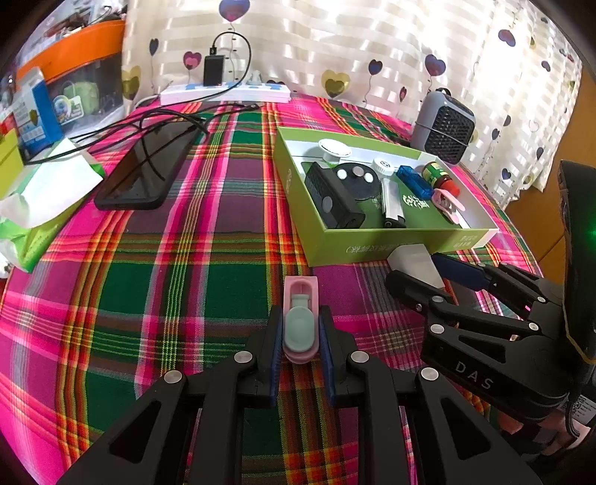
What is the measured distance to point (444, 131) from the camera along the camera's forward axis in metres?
0.287

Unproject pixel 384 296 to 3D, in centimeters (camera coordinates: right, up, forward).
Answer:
(6.1, -3.0, 15.1)

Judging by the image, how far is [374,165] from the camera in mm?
235

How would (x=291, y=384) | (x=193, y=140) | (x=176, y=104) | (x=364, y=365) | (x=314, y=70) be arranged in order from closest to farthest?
(x=364, y=365) < (x=291, y=384) < (x=193, y=140) < (x=176, y=104) < (x=314, y=70)

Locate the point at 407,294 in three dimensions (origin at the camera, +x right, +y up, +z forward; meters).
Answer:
(0.069, -0.025, 0.130)

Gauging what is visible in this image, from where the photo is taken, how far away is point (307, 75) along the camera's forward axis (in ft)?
1.364

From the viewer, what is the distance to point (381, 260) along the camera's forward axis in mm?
170

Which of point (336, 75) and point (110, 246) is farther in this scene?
point (336, 75)

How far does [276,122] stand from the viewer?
0.297 metres

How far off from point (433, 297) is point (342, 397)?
80 millimetres

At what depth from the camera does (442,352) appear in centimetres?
8.0

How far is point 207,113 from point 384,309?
0.366m

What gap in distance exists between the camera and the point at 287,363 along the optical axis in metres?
0.113

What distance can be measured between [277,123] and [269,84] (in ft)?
0.642

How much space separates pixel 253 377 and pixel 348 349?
0.038m

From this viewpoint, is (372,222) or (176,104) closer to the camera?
(372,222)

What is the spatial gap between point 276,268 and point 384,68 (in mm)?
573

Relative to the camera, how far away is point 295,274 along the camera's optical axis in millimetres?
148

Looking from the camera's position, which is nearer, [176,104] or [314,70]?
[176,104]

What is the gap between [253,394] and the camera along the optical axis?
6.3 cm

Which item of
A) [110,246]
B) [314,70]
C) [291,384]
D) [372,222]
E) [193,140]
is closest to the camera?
[291,384]

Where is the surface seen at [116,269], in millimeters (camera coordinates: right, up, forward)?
(-124, -11, 121)

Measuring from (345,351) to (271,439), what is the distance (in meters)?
0.063
